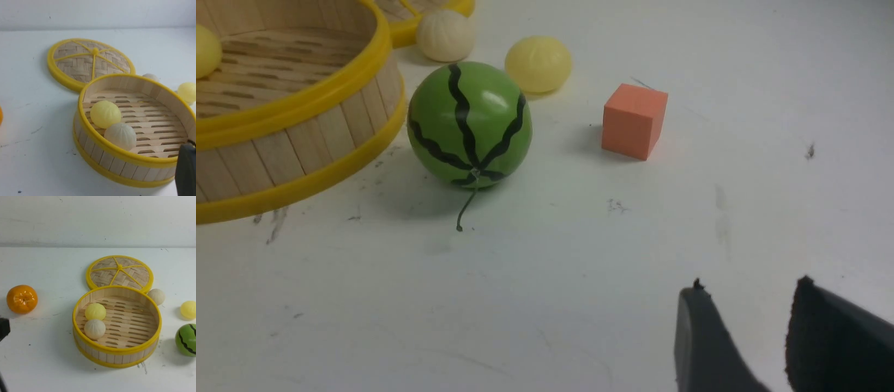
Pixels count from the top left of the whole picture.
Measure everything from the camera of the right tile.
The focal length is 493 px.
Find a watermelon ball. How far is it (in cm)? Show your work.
Pixel: (468, 124)
Edges: (438, 69), (501, 180)
Apparent span = √((501 − 438)² + (180 − 69)²) = 128 px
Actual span ≈ 7.5 cm
Depth = focal length × actual span / apparent span = 493 × 7.5 / 128 = 28.9 cm
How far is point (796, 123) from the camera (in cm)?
37.4
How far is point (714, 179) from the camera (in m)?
0.332
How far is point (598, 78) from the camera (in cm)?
42.9
